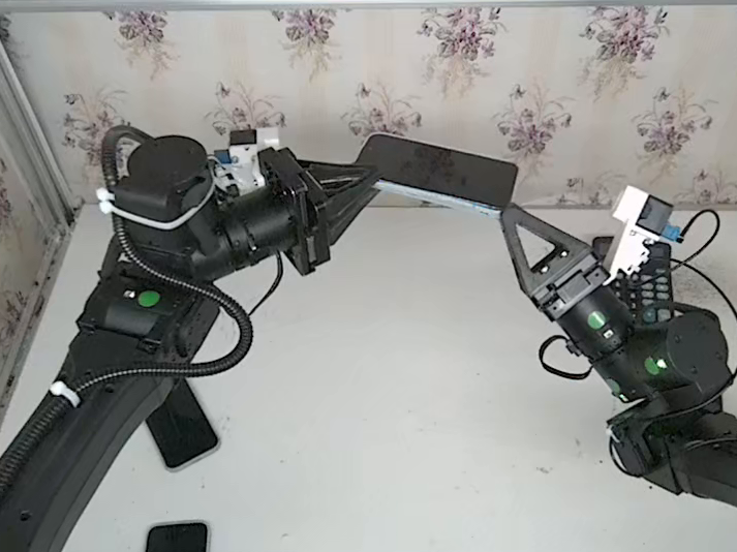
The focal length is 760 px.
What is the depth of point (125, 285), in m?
0.56
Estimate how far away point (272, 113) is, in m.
1.17
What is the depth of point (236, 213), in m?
0.61
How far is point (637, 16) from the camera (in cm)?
106.4
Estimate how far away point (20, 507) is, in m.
0.44
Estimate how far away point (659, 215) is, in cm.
67.0
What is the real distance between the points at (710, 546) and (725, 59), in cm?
68.7
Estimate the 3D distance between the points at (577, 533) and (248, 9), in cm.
82.0
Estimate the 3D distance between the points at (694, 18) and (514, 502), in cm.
71.0
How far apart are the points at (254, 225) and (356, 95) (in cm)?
59.2
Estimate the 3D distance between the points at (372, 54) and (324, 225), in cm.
55.1
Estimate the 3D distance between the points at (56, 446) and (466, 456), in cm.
59.4
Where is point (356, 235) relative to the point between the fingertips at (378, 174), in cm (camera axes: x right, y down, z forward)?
-2.0, 5.6, -1.4
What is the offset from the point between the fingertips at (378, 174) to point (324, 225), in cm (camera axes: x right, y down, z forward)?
-4.5, 5.0, -4.9
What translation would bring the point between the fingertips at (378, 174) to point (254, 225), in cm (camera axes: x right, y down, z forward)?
-9.8, 5.2, -7.3
